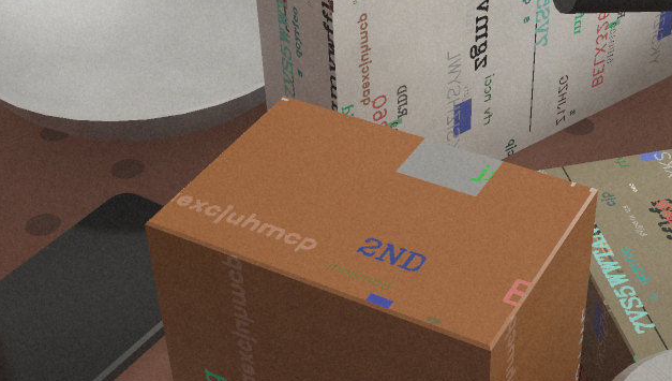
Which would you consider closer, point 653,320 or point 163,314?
point 163,314

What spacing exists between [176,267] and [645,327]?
16.1cm

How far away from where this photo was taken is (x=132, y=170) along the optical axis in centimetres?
59.7

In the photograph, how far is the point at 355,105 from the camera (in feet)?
1.68

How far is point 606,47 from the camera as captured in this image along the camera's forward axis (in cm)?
59.4

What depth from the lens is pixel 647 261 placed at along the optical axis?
422 millimetres

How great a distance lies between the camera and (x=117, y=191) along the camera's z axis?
0.58 meters

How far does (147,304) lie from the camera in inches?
20.08

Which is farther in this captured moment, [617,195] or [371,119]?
[371,119]

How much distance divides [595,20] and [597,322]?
207mm

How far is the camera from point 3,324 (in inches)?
19.88

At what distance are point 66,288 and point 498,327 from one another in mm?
280

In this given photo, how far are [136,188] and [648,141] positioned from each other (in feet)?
0.81

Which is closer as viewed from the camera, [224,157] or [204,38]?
[224,157]

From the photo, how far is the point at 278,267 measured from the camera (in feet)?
1.00

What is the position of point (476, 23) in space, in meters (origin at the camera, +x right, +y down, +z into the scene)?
(0.061, -0.072, 0.531)

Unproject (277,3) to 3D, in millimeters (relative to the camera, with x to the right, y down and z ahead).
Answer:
(-25, -78, 515)

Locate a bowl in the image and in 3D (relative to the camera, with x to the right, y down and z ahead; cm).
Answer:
(124, 39), at (-11.6, -8.3, 68.6)
